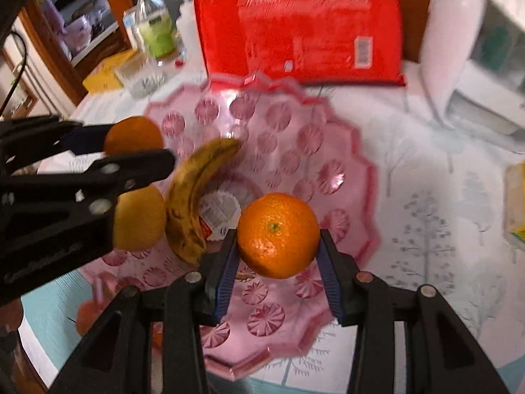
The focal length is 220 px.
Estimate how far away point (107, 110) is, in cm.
35.3
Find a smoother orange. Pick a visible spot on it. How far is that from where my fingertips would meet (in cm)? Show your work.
Where the fingertips would meet: at (279, 238), depth ≈ 12.9 cm
Smoother orange: at (277, 229), depth ≈ 10.1 cm
Ahead = object depth - fingertip depth = 10.1 - 12.9 = -2.8 cm
Right of the fingertips ≈ -0.1 cm
Down from the fingertips ≈ -1.2 cm
Total distance = sqrt(ahead^2 + right^2 + down^2) = sqrt((-2.8)^2 + (-0.1)^2 + (-1.2)^2) = 3.0 cm
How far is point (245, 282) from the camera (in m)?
0.169
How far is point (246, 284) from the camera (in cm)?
16.7
